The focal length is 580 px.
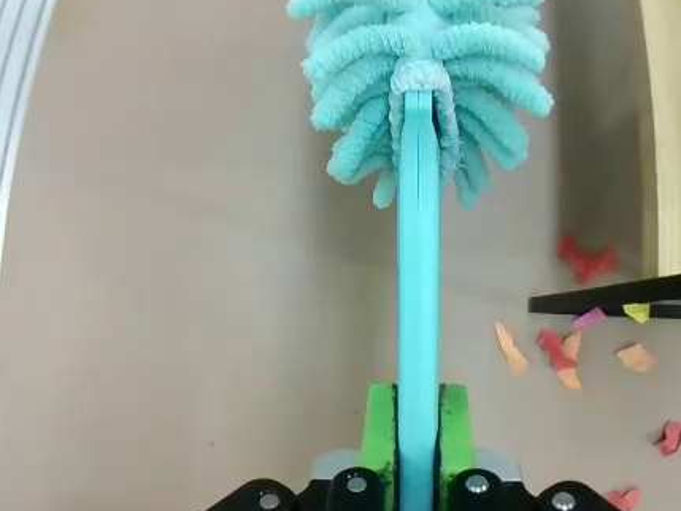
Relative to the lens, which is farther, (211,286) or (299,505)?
(211,286)

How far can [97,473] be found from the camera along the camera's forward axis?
14.16 inches

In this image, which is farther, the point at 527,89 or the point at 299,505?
the point at 527,89

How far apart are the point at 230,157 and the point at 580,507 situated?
32.5 centimetres

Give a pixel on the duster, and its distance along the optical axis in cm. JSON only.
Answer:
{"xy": [421, 0], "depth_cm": 13.1}

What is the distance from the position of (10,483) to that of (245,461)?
0.19 m

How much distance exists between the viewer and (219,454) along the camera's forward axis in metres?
0.35

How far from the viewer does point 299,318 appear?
0.36 metres

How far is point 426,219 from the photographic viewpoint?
0.419ft

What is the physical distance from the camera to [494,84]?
0.440 ft

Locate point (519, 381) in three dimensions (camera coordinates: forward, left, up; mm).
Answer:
(372, -120, -86)

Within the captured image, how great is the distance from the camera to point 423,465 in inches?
4.77

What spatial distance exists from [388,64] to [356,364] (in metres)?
0.25

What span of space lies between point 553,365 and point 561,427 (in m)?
0.04

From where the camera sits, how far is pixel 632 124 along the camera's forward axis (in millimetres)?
386

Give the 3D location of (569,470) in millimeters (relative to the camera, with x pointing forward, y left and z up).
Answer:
(361, -157, -150)

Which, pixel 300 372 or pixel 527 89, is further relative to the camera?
pixel 300 372

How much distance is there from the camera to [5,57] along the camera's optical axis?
440 millimetres
